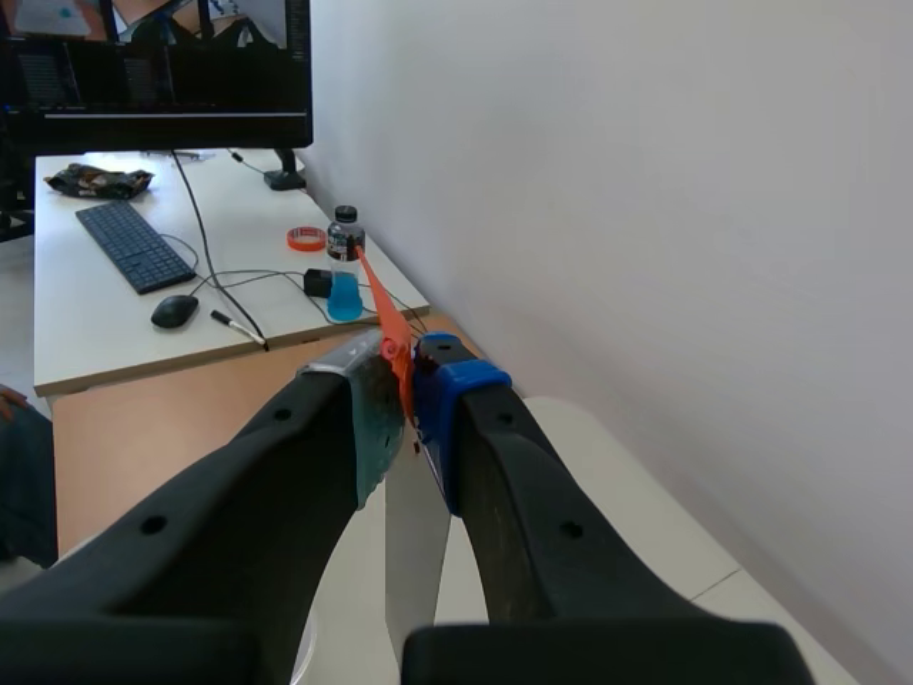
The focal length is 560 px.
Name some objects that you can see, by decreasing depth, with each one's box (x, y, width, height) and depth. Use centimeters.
1. black plastic bag: [44, 164, 110, 36], 133.7 cm
2. orange tape roll: [287, 227, 40, 24], 128.4 cm
3. black keyboard: [76, 201, 119, 93], 116.8 cm
4. black power adapter: [304, 268, 28, 30], 110.3 cm
5. black computer monitor: [0, 0, 312, 154], 107.1 cm
6. black computer mouse: [151, 295, 47, 33], 99.7 cm
7. clear plastic bottle: [327, 206, 38, 115], 97.4 cm

